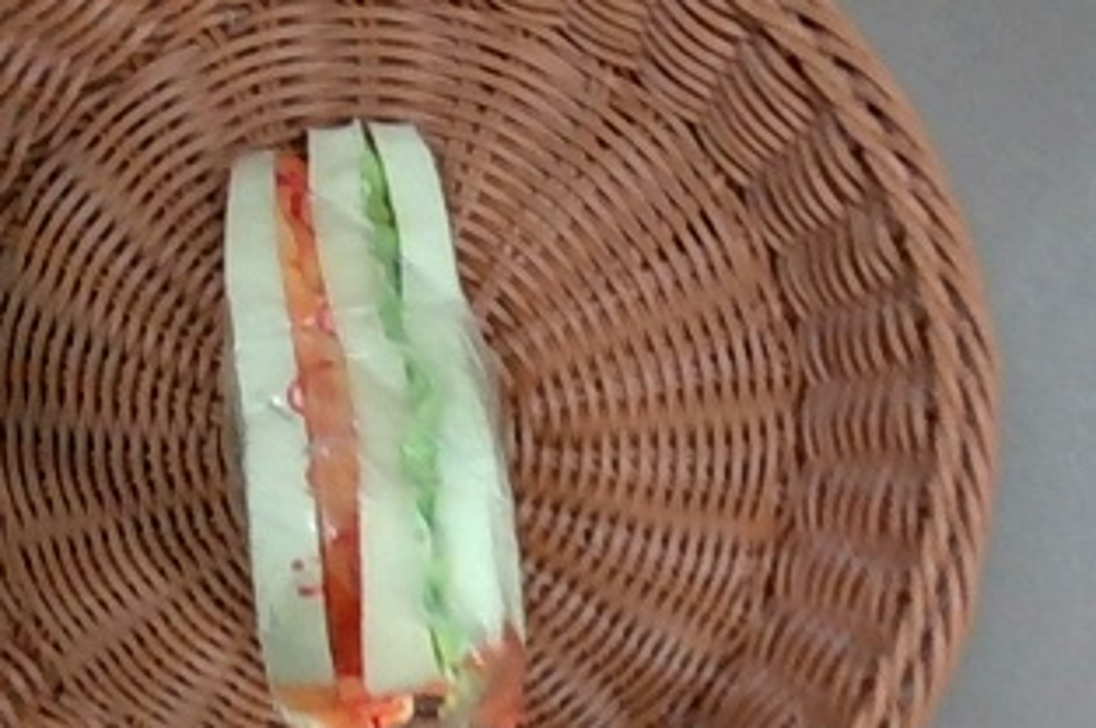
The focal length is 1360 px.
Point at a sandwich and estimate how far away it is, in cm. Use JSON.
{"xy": [369, 449], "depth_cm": 26.1}
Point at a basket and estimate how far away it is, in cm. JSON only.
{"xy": [838, 120], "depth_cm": 29.1}
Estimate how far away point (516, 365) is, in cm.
34.1
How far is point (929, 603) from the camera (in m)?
0.311
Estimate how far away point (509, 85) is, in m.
0.329
